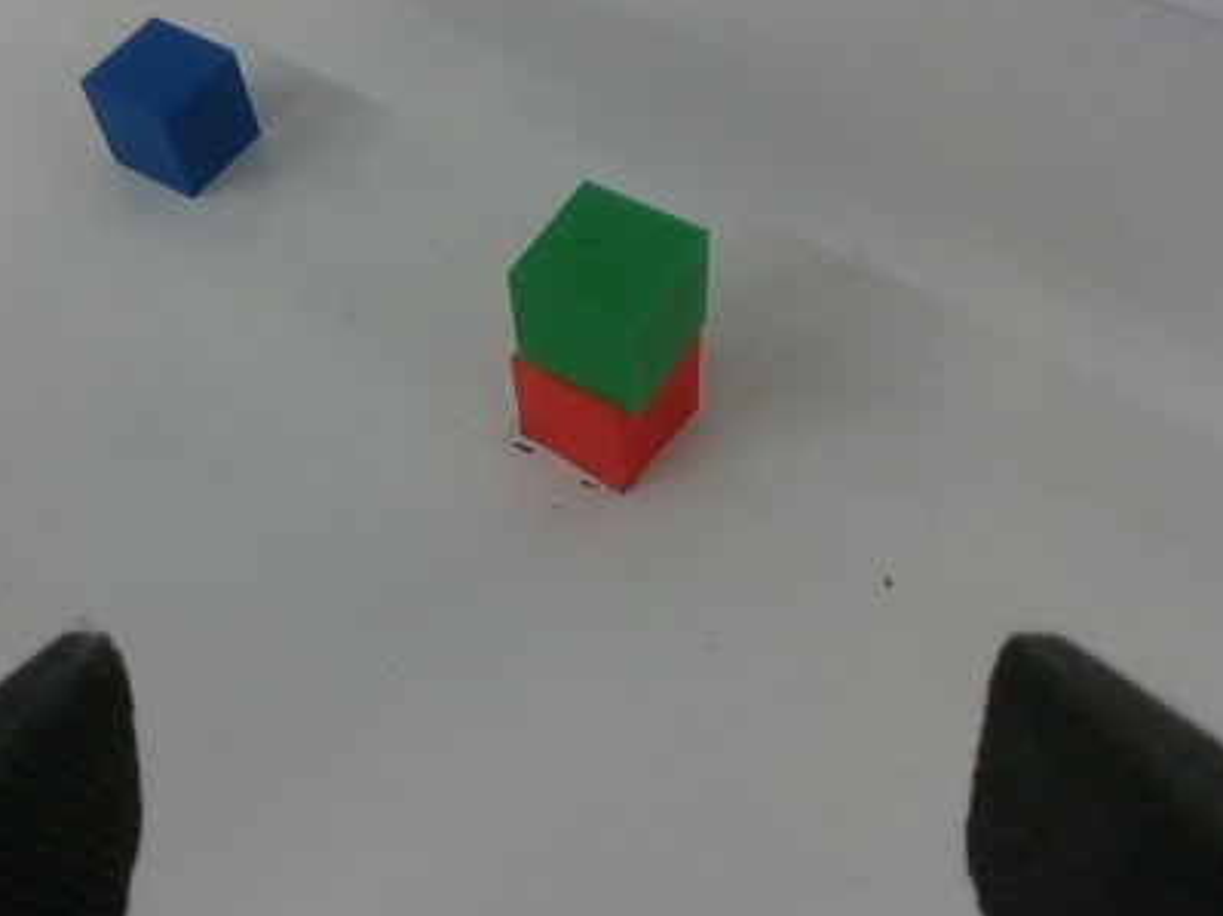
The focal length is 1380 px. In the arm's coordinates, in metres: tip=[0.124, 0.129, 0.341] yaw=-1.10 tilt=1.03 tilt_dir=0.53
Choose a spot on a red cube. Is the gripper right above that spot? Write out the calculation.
Red cube: at (611, 439)
Where the gripper would land: below the picture
Offset right in the picture ≈ 0.012 m
Offset up in the picture ≈ 0.245 m
Picture right, in the arm's axes = (cos(yaw), sin(yaw)) = (cos(-1.10), sin(-1.10)) = (0.454, -0.891)
Picture up, in the arm's axes = (-sin(yaw), cos(yaw)) = (0.891, 0.454)
Move = offset right × picture right + offset up × picture up = 0.012 × (0.454, -0.891) + 0.245 × (0.891, 0.454) = (0.224, 0.101) m
Goal = tip + move = (0.124, 0.129) + (0.224, 0.101) = (0.348, 0.230) m
Distance to move = √(0.224² + 0.101²) = 0.246 m
Lined up (within 0.02 m)? 0.246 ≥ 0.02, so no
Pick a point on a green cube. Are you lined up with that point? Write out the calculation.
Green cube: at (611, 271)
Where the gripper would land: below the picture
Offset right in the picture ≈ 0.014 m
Offset up in the picture ≈ 0.261 m
Picture right, in the arm's axes = (cos(yaw), sin(yaw)) = (cos(-1.10), sin(-1.10)) = (0.454, -0.891)
Picture up, in the arm's axes = (-sin(yaw), cos(yaw)) = (0.891, 0.454)
Move = offset right × picture right + offset up × picture up = 0.014 × (0.454, -0.891) + 0.261 × (0.891, 0.454) = (0.239, 0.106) m
Goal = tip + move = (0.124, 0.129) + (0.239, 0.106) = (0.363, 0.235) m
Distance to move = √(0.239² + 0.106²) = 0.261 m
Lined up (within 0.02 m)? 0.261 ≥ 0.02, so no
